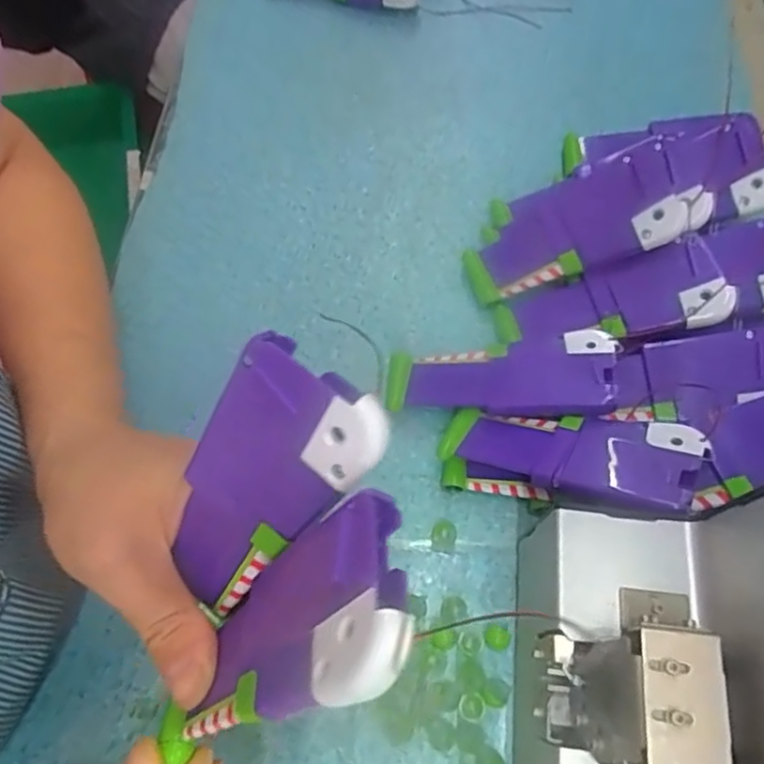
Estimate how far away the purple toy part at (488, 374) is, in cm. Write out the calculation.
Endpoints: (385, 388), (614, 371)
Actual size ≈ 12.3 cm
Apparent size = √((614 - 385)² + (388 - 371)²) = 230 px
Focal length ≈ 640 px
Distance from the camera = focal length × actual size / apparent size = 640 × 12.3 / 230 = 34.2 cm
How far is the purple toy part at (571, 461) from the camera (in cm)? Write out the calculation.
Endpoints: (440, 444), (697, 475)
Actual size ≈ 12.5 cm
Apparent size = √((697 - 440)² + (475 - 444)²) = 259 px
Distance from the camera = focal length × actual size / apparent size = 640 × 12.5 / 259 = 30.9 cm
